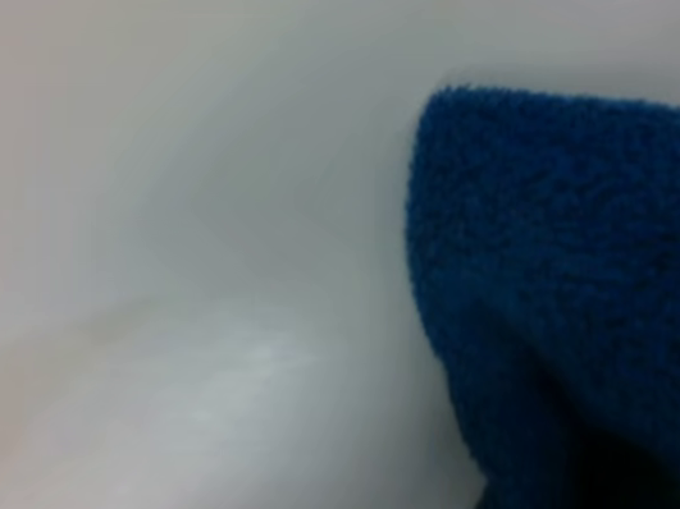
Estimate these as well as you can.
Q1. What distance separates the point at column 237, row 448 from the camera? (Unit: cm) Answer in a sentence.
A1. The camera is separated from the point at column 237, row 448 by 13.1 centimetres.

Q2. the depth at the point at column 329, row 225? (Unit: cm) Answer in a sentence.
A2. Relative to the camera, the point at column 329, row 225 sits at a depth of 12.8 centimetres.

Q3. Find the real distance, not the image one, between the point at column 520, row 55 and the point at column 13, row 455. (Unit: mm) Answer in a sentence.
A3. The vector from the point at column 520, row 55 to the point at column 13, row 455 has a length of 108 millimetres.

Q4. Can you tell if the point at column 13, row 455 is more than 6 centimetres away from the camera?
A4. yes

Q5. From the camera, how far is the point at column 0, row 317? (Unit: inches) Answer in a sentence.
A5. The point at column 0, row 317 is at a depth of 5.0 inches.

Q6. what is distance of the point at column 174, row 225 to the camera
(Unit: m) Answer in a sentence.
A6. In camera coordinates, the point at column 174, row 225 has a depth of 0.130 metres.

